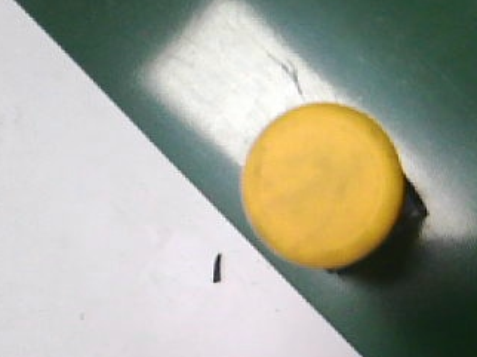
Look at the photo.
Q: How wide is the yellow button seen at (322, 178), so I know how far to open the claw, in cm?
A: About 2.7 cm across.
